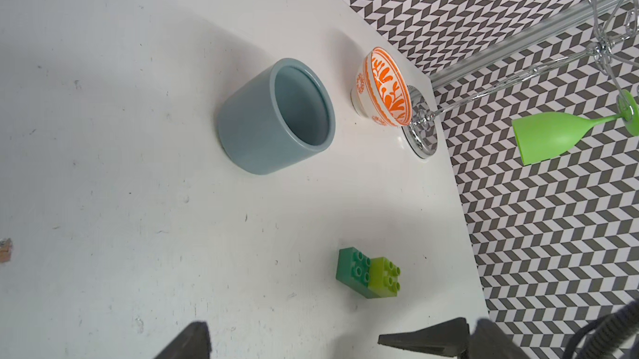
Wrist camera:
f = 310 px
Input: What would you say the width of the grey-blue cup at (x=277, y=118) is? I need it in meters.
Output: The width across the grey-blue cup at (x=277, y=118) works out to 0.072 meters.
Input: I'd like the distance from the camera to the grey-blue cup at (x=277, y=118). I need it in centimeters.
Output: Measured from the camera, the grey-blue cup at (x=277, y=118) is 23.1 centimeters away.
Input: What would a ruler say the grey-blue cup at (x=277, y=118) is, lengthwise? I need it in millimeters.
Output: In real life, the grey-blue cup at (x=277, y=118) is about 103 millimeters long.
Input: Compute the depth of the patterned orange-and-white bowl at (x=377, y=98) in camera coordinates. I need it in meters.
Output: The distance from the camera to the patterned orange-and-white bowl at (x=377, y=98) is 0.429 meters.
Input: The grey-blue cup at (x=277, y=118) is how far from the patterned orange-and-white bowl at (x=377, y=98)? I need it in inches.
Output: The 3D distance between the patterned orange-and-white bowl at (x=377, y=98) and the grey-blue cup at (x=277, y=118) comes to 9.0 inches.
